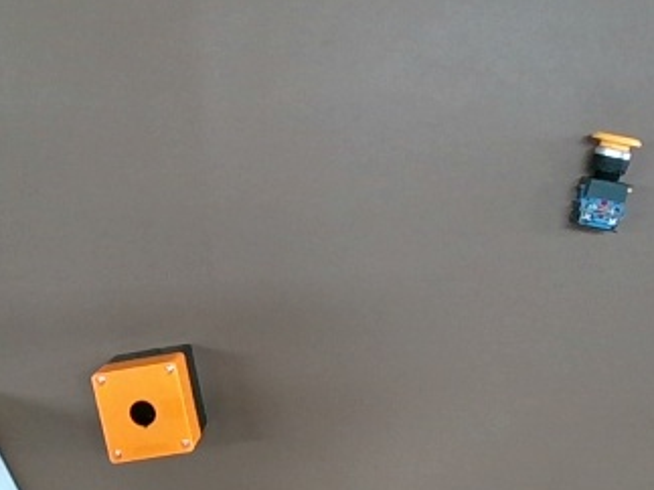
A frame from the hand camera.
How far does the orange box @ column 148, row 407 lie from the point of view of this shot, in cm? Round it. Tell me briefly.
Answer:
Measured from the camera, the orange box @ column 148, row 407 is 65cm away.
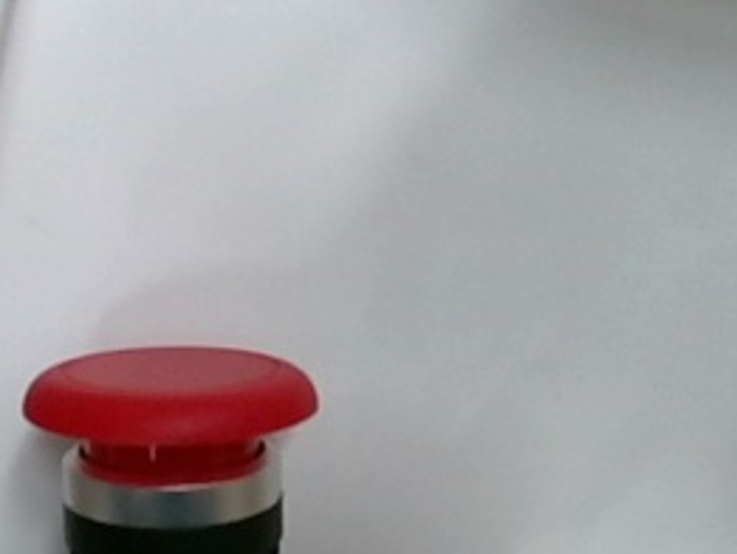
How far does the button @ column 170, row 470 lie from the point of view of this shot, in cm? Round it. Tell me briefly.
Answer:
Measured from the camera, the button @ column 170, row 470 is 12cm away.
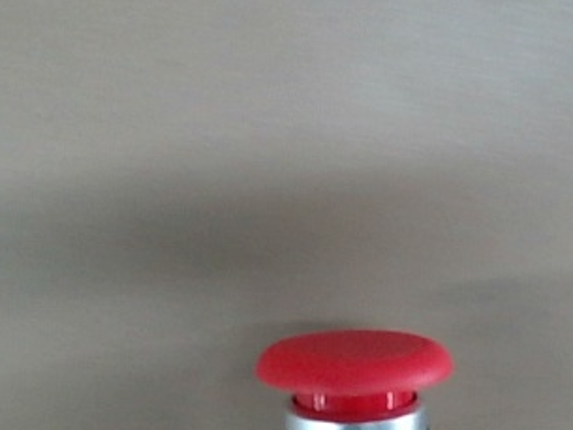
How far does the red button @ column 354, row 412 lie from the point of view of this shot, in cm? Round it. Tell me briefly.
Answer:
Measured from the camera, the red button @ column 354, row 412 is 14cm away.
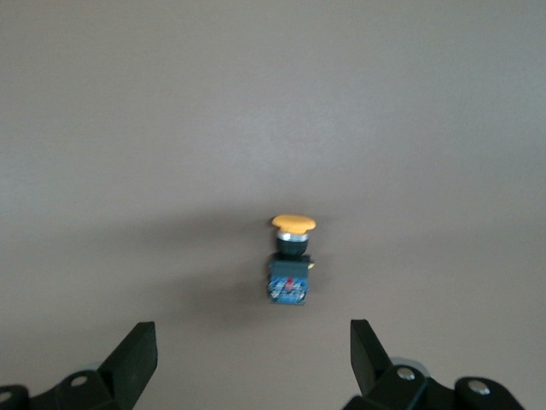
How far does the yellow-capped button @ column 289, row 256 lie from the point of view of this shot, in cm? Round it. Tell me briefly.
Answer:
Measured from the camera, the yellow-capped button @ column 289, row 256 is 30cm away.
